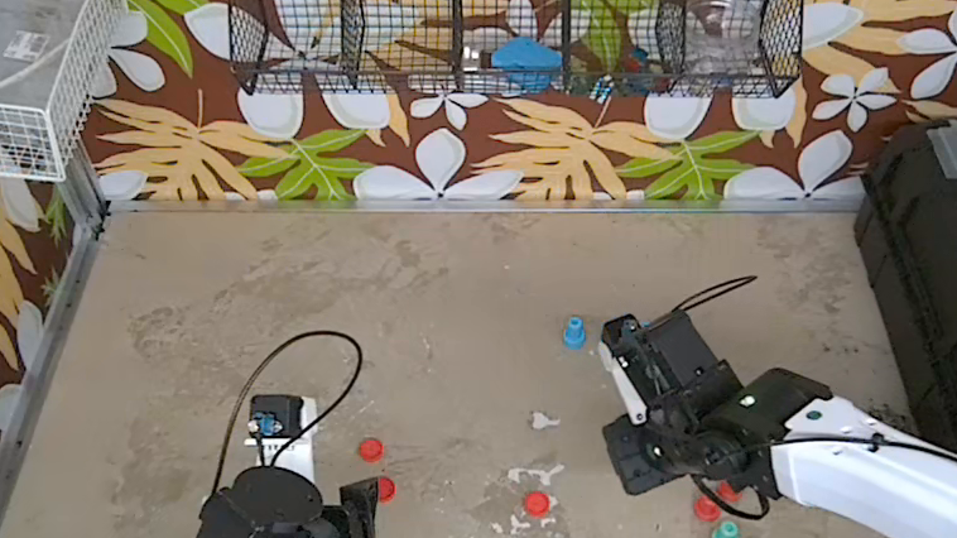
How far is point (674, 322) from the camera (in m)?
0.696
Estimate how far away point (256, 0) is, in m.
0.991
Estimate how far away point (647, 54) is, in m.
1.003
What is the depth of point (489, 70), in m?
0.966
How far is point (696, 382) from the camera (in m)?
0.688
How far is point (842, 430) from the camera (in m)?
0.591
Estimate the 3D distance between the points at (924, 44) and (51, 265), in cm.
110.5
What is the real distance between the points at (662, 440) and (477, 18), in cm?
52.1
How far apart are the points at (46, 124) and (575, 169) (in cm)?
67.0
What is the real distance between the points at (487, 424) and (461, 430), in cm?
3.0
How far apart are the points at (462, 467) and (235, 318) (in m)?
0.343
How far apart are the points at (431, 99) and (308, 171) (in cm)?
20.7
